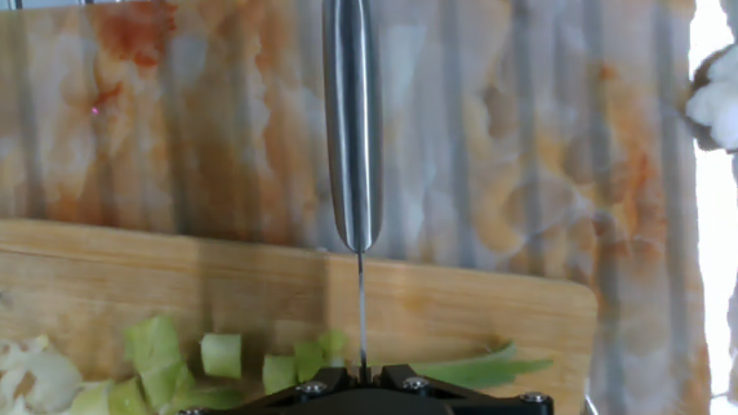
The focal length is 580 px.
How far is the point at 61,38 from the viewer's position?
329 mm

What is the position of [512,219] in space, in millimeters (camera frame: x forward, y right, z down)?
(336, 83, 7)

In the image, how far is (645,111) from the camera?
1.094 ft

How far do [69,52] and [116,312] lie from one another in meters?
0.148

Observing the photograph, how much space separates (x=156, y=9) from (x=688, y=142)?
309mm

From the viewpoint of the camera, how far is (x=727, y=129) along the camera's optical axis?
32.1 cm

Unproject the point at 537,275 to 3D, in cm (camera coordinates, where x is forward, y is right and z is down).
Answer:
(33.7, 9.8, 3.9)

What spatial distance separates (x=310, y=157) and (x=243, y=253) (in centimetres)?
6.6

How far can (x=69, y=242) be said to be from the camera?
12.45 inches

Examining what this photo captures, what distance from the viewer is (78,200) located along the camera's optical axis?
0.333 metres

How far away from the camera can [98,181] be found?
33.2 cm

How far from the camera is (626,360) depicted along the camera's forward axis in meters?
0.340

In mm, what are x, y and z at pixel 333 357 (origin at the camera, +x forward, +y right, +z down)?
(320, -20, 83)

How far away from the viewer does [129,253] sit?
1.040 ft

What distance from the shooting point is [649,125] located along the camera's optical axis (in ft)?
1.095

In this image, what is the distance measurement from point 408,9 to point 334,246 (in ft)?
0.459

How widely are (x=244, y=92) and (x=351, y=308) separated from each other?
13.6 centimetres

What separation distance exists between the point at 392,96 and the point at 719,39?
0.187 meters
